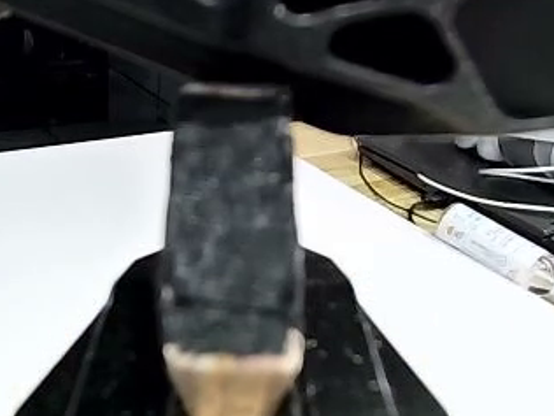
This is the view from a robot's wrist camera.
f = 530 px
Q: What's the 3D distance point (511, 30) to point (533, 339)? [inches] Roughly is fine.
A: 15 inches
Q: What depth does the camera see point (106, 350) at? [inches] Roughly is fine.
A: 3 inches
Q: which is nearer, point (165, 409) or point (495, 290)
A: point (165, 409)
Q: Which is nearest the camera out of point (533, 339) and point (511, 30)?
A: point (511, 30)
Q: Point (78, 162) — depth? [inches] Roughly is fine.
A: 21 inches
